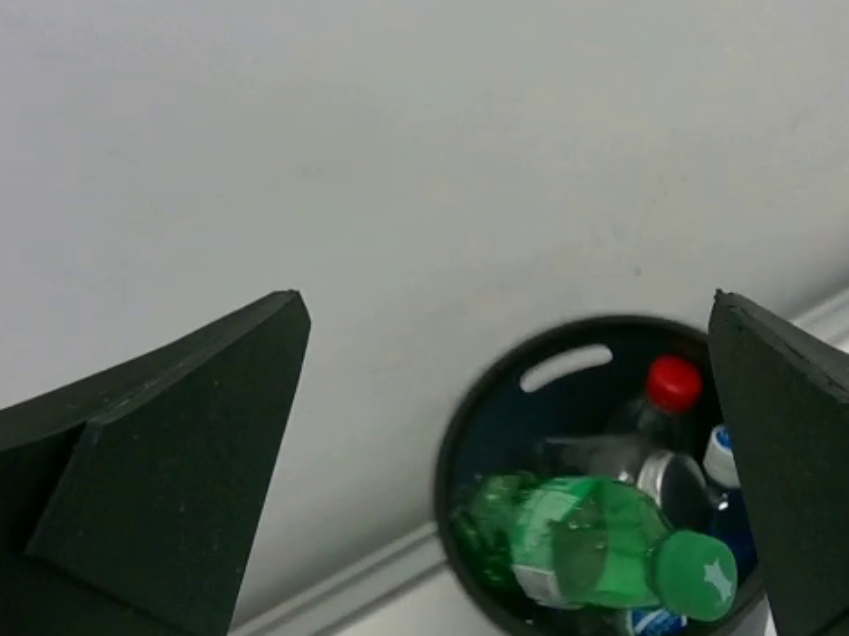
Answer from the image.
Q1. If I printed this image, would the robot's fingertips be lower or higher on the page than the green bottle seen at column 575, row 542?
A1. The robot's fingertips are higher in the image.

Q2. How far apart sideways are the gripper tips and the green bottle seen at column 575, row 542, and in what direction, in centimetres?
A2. To line the gripper up with the green bottle seen at column 575, row 542, it needs to move 2.6 cm to the right.

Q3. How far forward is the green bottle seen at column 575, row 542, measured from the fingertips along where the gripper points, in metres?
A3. The fingertips would draw level with the green bottle seen at column 575, row 542 after a forward move of 0.009 m.

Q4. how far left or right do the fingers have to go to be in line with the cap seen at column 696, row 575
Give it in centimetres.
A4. To line the gripper up with the cap seen at column 696, row 575, it needs to move 7.2 cm to the right.

